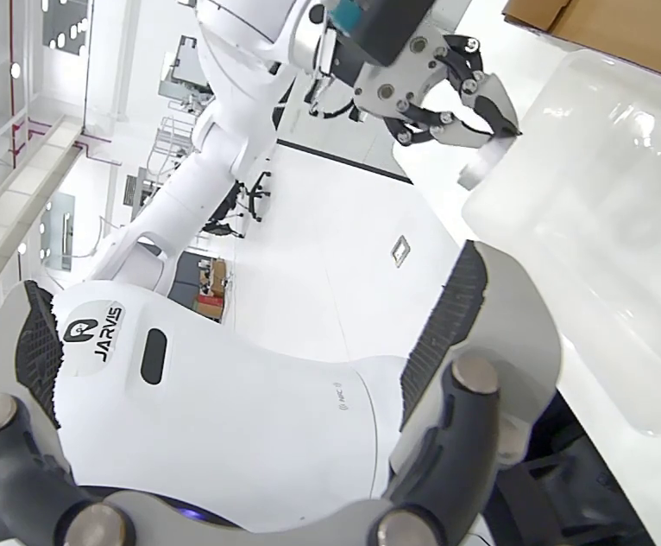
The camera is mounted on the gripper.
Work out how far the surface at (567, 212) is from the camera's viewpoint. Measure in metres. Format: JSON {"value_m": 0.51}
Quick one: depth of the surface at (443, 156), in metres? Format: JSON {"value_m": 0.77}
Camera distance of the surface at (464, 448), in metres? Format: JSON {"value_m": 0.07}
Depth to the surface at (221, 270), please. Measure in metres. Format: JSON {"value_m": 4.11}
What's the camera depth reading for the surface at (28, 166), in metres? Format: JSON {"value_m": 4.87}
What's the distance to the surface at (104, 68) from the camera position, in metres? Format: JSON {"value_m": 4.80}
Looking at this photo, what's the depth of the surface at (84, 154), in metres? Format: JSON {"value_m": 5.27}
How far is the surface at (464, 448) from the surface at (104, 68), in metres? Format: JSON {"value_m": 6.17}
